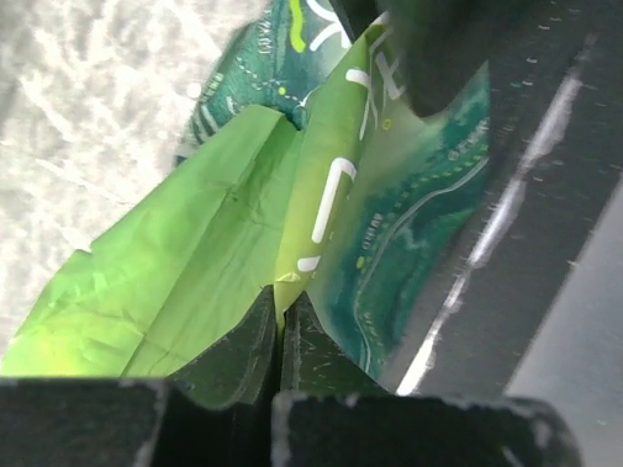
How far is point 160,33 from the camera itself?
0.987 feet

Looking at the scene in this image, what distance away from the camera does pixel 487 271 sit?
0.935 ft

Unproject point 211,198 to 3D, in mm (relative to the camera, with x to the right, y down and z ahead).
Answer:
(-35, -12, 168)

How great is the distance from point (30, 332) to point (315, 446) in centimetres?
14.6

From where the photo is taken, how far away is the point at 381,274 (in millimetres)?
185

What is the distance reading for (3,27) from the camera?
31.2 centimetres

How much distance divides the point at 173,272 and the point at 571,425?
26.1 centimetres

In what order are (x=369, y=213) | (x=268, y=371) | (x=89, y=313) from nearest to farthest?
(x=268, y=371), (x=89, y=313), (x=369, y=213)

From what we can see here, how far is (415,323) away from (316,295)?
162 mm

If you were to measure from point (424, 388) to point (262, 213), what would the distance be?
18.2cm

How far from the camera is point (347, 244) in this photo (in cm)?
16.3

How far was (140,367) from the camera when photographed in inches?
5.85

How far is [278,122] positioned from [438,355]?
0.609 ft

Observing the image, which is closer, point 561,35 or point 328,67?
point 328,67

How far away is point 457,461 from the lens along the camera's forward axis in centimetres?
3.1

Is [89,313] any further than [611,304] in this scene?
No

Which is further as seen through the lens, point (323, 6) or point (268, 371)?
point (323, 6)

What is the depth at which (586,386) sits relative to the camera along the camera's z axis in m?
0.285

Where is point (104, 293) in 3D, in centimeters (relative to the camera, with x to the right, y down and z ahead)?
(-6.5, 1.9, 15.1)

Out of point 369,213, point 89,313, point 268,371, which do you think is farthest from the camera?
point 369,213

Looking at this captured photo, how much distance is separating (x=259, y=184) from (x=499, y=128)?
17.2 cm

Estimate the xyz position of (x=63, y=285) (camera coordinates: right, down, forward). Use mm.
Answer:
(-78, 16, 151)

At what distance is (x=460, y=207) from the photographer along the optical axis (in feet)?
0.738
